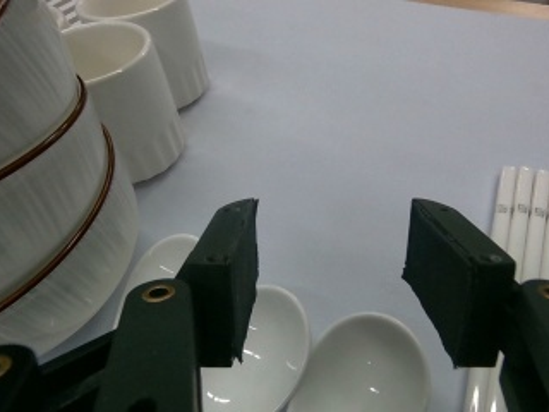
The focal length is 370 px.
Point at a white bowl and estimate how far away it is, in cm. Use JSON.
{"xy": [366, 375], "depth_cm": 13.5}
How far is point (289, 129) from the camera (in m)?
0.240
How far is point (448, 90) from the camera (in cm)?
25.6
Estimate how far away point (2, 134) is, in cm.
9.0
